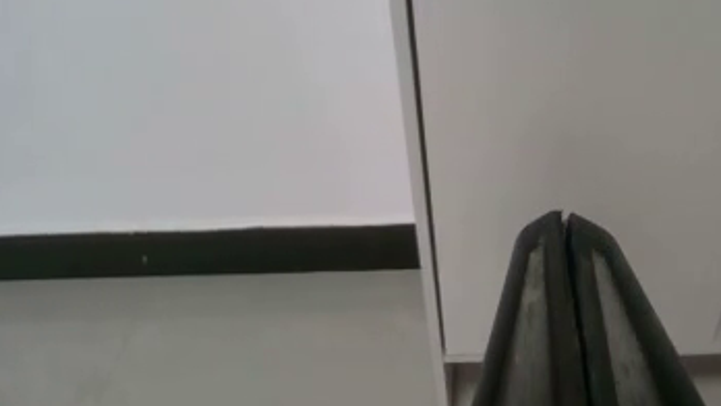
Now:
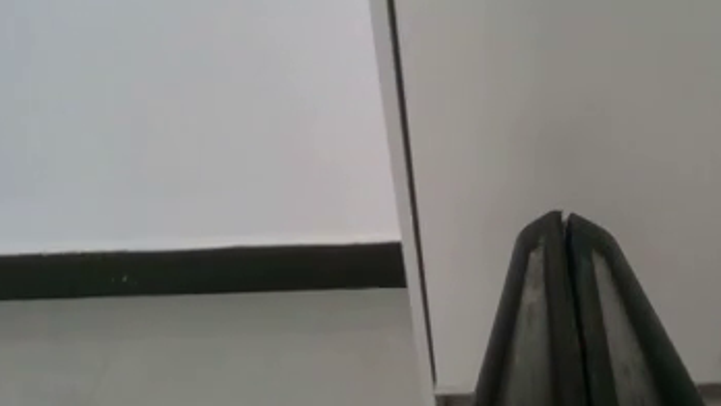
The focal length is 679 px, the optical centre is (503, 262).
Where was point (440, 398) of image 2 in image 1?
[449, 367]
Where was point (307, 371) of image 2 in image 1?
[320, 347]
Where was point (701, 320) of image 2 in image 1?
[697, 290]
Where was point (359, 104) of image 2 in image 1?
[371, 88]
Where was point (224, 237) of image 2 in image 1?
[241, 218]
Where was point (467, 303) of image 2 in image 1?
[474, 271]
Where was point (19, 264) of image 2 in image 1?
[44, 244]
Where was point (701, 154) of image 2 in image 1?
[695, 126]
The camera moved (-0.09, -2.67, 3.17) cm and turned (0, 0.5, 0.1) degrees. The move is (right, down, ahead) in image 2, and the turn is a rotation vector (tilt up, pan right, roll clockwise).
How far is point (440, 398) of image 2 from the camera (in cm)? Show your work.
Match in image 1: (449, 367)
Lens distortion: small
Corrected for the turn = (449, 367) rotated by (0, -0.5, -0.1) degrees = (443, 367)
Disparity in y = 367 - 398 = -31 px
Pixels from centre = 367 - 262 = 105 px
Depth = (focal length * move down - pixels from centre * move ahead) / disparity = (679 * (-2.67) - 105 * 3.17) / (-31) = (-1812.93 - 332.85) / (-31) = -2145.78 / (-31) = 69.2 cm
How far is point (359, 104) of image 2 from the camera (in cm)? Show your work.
Match in image 1: (371, 88)
Lens distortion: small
Corrected for the turn = (371, 88) rotated by (0, -0.5, -0.1) degrees = (365, 88)
Disparity in y = 88 - 104 = -16 px
Pixels from centre = 88 - 262 = -174 px
Depth = (focal length * move down - pixels from centre * move ahead) / disparity = (679 * (-2.67) - (-174) * 3.17) / (-16) = (-1812.93 - (-551.58)) / (-16) = -1261.35 / (-16) = 78.8 cm
